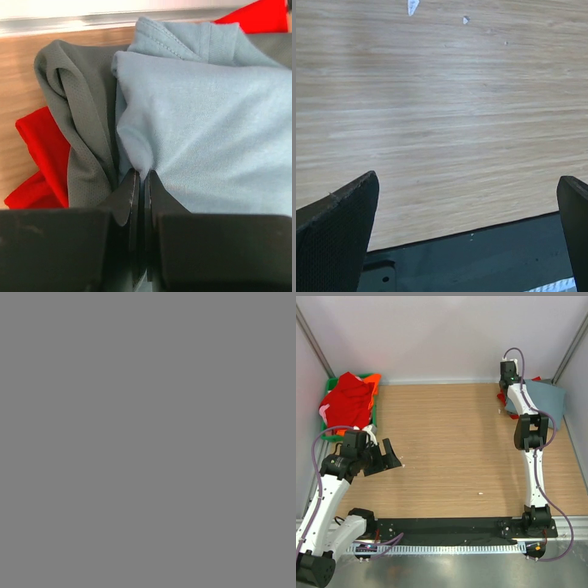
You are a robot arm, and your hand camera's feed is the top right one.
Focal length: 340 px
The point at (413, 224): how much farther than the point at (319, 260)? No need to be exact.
25 centimeters
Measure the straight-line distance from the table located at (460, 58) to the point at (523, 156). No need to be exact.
13 centimeters
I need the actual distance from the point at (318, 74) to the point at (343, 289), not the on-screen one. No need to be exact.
19 centimeters
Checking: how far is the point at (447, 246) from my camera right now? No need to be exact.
36 centimeters
